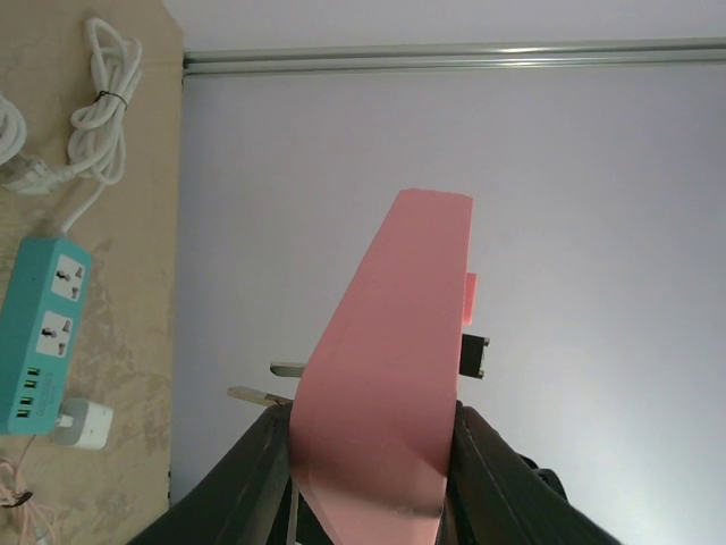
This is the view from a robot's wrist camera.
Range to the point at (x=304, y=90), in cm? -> Roughly 73.8 centimetres.
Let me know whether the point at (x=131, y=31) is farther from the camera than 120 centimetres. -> No.
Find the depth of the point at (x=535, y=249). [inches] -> I'd estimate 28.2 inches.
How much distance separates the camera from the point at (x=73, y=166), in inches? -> Somewhere near 15.3 inches.
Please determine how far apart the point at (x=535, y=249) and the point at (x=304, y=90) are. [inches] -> Somewhere around 18.2 inches.
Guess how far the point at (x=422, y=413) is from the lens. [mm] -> It's roughly 78 millimetres from the lens.
